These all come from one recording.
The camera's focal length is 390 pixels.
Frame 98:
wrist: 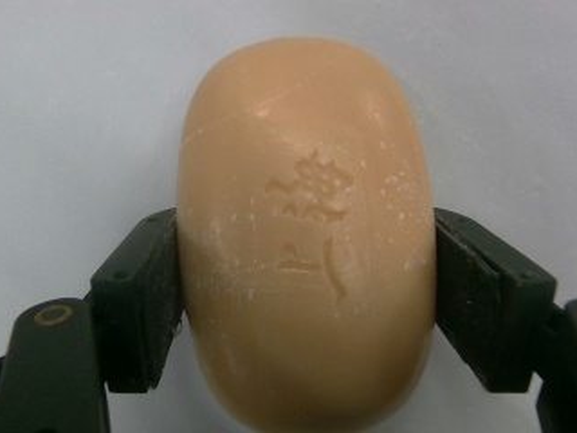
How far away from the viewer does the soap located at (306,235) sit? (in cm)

Approximately 7.1 cm.

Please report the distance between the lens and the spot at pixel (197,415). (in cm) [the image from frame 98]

Approximately 10.3 cm.

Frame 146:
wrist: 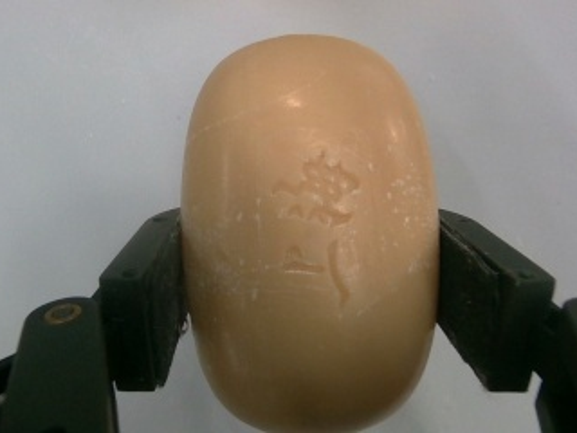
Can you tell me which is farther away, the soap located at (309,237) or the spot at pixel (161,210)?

The spot at pixel (161,210).

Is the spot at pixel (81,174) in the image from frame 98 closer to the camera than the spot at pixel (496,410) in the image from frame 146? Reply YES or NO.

YES.

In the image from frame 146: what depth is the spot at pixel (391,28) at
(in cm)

Approximately 15.1 cm.

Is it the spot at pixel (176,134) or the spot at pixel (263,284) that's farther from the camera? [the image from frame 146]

The spot at pixel (176,134).

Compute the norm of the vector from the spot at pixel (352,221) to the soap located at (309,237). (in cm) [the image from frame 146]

Approximately 0.9 cm.

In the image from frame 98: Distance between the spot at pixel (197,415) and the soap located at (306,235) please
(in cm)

Approximately 6.6 cm.

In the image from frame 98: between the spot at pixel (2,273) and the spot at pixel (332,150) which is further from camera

The spot at pixel (2,273).

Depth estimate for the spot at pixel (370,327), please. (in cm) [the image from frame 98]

Approximately 7.3 cm.

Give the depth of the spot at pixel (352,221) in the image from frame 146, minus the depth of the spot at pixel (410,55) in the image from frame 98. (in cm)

-3.4 cm.

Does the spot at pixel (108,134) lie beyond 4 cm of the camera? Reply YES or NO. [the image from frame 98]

YES.

